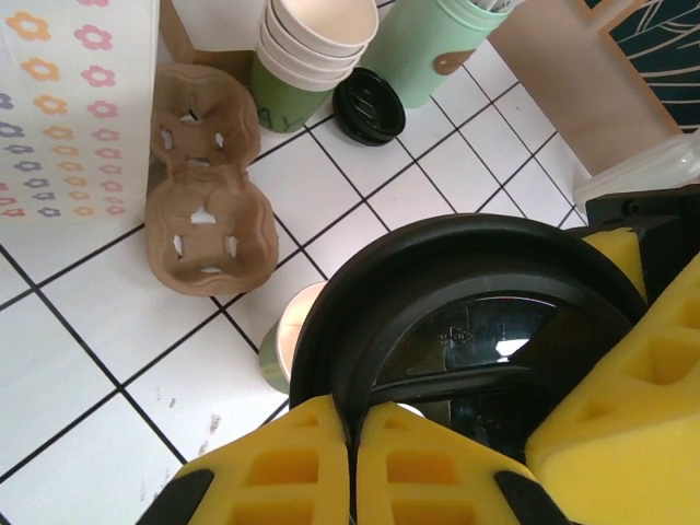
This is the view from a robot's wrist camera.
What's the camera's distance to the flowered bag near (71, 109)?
22.3 centimeters

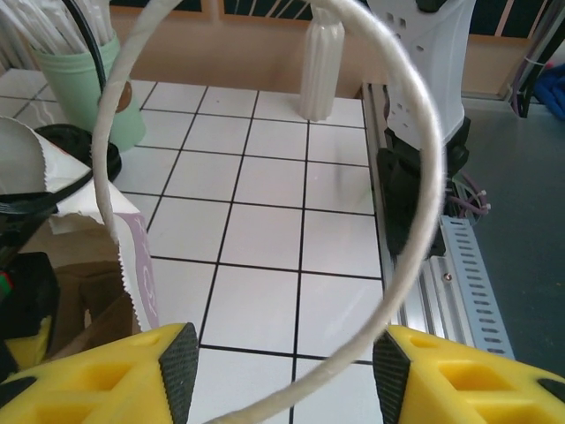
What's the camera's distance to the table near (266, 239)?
44.9 centimeters

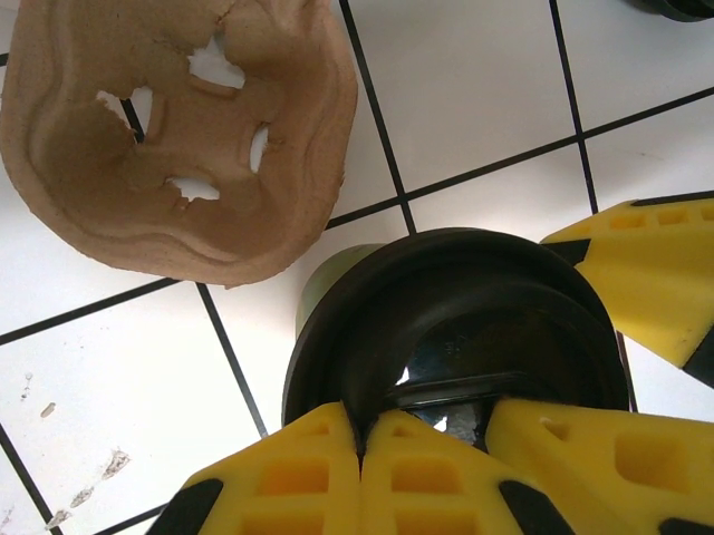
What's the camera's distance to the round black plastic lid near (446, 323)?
8.9 centimeters

